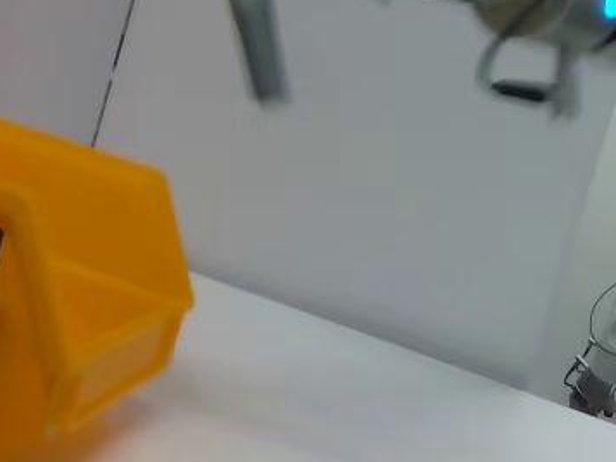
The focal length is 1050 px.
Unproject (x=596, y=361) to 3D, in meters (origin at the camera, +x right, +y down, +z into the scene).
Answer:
(0.566, 0.257, 2.060)

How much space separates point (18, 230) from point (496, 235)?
476 millimetres

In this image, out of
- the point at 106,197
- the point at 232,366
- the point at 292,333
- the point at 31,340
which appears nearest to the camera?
the point at 31,340

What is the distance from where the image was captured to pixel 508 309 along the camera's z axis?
82.2 cm

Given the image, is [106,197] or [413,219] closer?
[106,197]

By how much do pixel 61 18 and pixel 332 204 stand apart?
0.25m

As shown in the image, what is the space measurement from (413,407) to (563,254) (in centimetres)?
20.0

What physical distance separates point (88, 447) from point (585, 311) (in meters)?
2.24

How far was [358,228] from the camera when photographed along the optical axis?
85.2cm

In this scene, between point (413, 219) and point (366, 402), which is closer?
point (366, 402)

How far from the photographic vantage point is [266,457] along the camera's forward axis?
55.1 centimetres

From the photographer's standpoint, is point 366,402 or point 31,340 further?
point 366,402

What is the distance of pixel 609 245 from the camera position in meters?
2.56

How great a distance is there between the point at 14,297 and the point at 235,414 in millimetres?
198

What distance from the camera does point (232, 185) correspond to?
0.88 metres

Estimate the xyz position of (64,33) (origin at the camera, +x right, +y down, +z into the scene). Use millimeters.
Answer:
(-184, -150, 807)

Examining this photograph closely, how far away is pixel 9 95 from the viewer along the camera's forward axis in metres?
0.77

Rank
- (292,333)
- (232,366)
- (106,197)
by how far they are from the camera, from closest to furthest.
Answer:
(106,197), (232,366), (292,333)

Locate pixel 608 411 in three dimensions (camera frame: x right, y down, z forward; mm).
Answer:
(603, 363, 2111)

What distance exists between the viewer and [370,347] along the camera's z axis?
0.80m

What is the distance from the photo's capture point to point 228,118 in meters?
0.87

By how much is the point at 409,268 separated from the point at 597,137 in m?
0.18

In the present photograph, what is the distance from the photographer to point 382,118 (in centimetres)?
83.6
